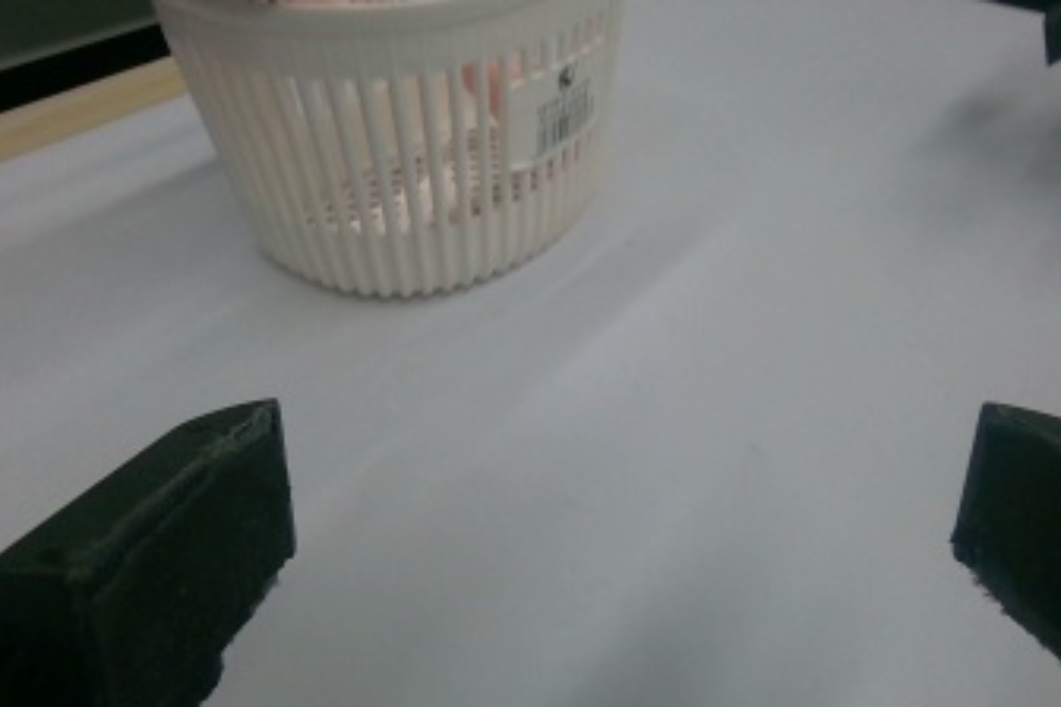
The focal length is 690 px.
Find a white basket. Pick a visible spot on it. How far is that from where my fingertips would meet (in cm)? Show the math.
Where the fingertips would meet: at (620, 424), depth ≈ 11.4 cm
White basket: at (405, 115), depth ≈ 19.1 cm
Ahead = object depth - fingertip depth = 19.1 - 11.4 = 7.7 cm
Right of the fingertips ≈ -5.3 cm
Down from the fingertips ≈ -8.1 cm
Straight-line distance = √(ahead² + right² + down²) = √(7.7² + (-5.3)² + (-8.1)²) = 12.4 cm
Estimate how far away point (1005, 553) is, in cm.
8.2
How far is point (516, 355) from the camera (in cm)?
23.4
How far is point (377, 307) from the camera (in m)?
0.246
